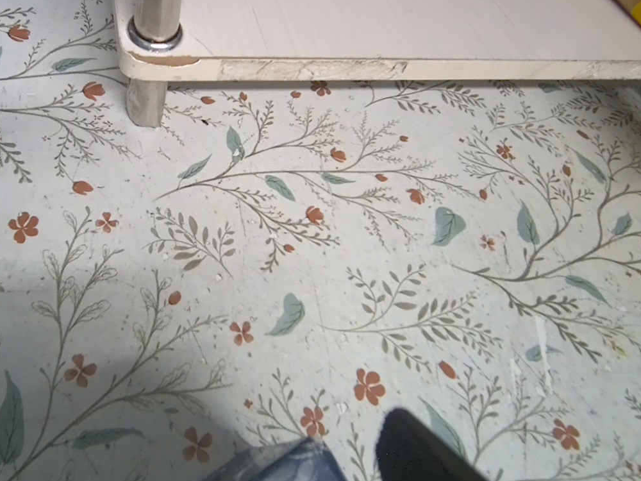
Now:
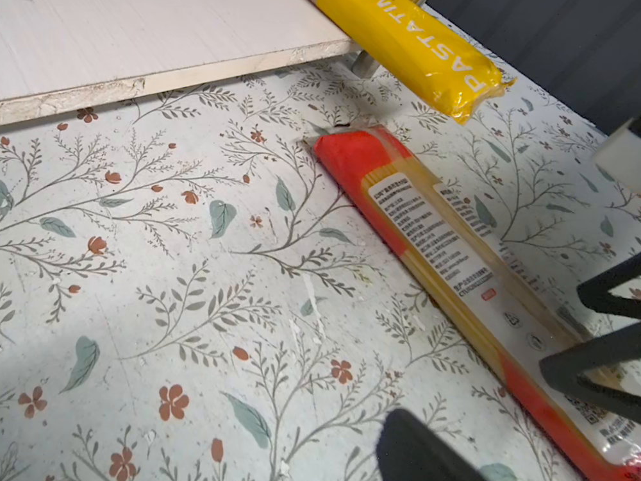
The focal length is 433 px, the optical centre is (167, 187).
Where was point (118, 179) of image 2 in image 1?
[343, 158]
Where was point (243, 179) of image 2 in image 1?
[480, 193]
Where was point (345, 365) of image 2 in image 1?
[572, 432]
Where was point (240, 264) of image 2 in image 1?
[461, 281]
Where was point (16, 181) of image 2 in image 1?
[248, 135]
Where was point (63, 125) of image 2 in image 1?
[296, 93]
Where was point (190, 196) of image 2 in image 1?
[415, 195]
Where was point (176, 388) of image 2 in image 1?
[373, 375]
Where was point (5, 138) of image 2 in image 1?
[243, 94]
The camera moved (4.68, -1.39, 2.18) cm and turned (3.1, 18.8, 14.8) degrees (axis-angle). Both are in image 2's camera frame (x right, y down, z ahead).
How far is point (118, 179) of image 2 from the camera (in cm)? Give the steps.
Match in image 1: (343, 158)
Lens distortion: small
Without the rotation = (343, 158) rotated by (-3.1, -18.8, -14.8) degrees = (184, 159)
Shift in x = 184 - 118 = 66 px
Pixels from centre = 184 - 167 = 17 px
Depth = (focal length * move right - pixels from centre * move ahead) / shift = (433 * 4.68 - 17 * 2.18) / 66 = (2026.44 - 37.06) / 66 = 1989.38 / 66 = 30.1 cm
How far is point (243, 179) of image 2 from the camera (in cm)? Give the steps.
Match in image 1: (480, 193)
Lens distortion: small
Without the rotation = (480, 193) rotated by (-3.1, -18.8, -14.8) degrees = (296, 162)
Shift in x = 296 - 243 = 53 px
Pixels from centre = 296 - 167 = 129 px
Depth = (focal length * move right - pixels from centre * move ahead) / shift = (433 * 4.68 - 129 * 2.18) / 53 = (2026.44 - 281.22) / 53 = 1745.22 / 53 = 32.9 cm
